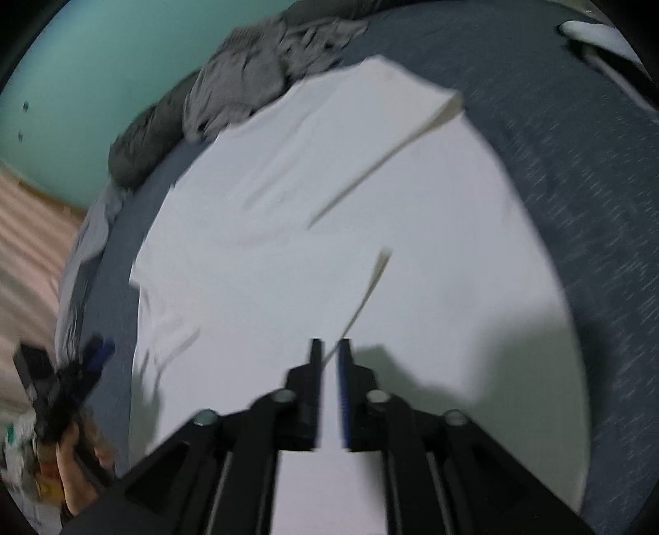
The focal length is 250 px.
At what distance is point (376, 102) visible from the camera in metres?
0.215

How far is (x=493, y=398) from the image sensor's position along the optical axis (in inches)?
3.71

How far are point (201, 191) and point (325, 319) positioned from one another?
0.318m

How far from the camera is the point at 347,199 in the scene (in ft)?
0.620

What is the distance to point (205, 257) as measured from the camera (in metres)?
0.261

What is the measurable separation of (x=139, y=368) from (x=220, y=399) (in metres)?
0.209

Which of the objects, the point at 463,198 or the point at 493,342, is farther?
the point at 463,198

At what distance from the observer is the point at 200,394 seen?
0.195 meters

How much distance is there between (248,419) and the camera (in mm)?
68

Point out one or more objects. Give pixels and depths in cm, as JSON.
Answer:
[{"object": "shirt", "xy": [330, 185], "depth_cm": 20.2}]

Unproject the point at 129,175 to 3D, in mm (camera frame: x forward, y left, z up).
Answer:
(718, 820, 440)

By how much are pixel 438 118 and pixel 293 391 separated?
22.4 centimetres

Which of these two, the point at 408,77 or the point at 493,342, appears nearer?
the point at 493,342

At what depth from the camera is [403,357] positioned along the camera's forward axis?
127mm

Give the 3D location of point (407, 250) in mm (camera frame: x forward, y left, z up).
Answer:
(150, -47, 20)

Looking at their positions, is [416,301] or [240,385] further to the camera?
[240,385]

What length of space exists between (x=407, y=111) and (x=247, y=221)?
7.48 inches

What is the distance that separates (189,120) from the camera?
18.13 inches
